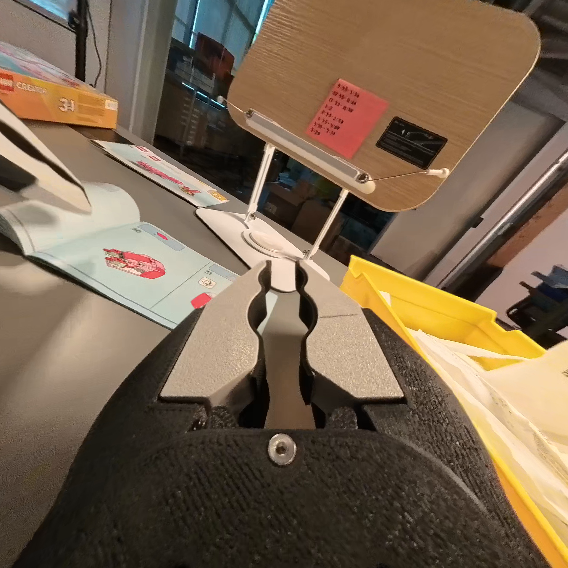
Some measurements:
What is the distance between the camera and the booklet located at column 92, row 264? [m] About 0.209 meters from the camera.
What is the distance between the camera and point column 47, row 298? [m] About 0.170 meters from the camera.
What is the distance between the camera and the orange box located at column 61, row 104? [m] About 0.421 meters from the camera.
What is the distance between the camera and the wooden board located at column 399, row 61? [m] About 0.294 meters from the camera.
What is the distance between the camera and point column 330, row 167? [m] About 0.308 meters from the camera.
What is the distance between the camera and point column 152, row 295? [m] About 0.215 meters from the camera.
